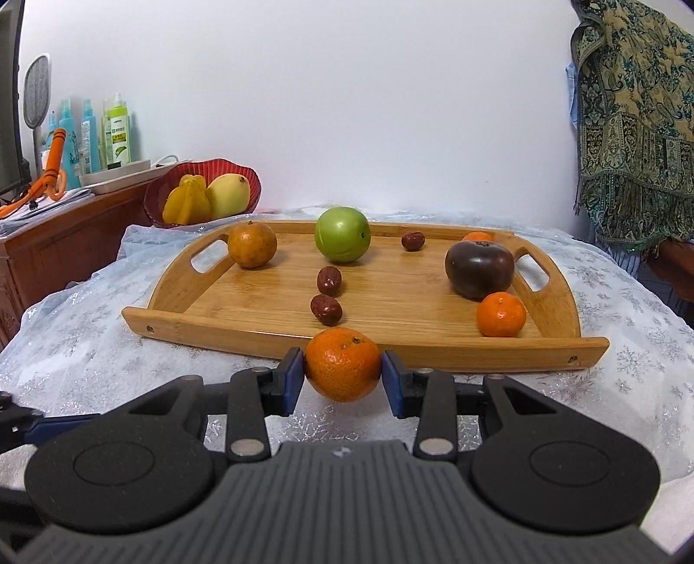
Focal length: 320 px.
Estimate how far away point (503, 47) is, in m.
0.516
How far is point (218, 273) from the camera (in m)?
0.326
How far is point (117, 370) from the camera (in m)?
0.205
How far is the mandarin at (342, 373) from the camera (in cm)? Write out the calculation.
Real span: about 3.3 cm
Edges: (341, 402), (344, 327)
Span in pixels = sqrt((344 - 341)^2 + (402 - 327)^2) = 75 px
Distance from the camera = focal length * real span / span in pixels = 320 * 3.3 / 75 = 14.1 cm
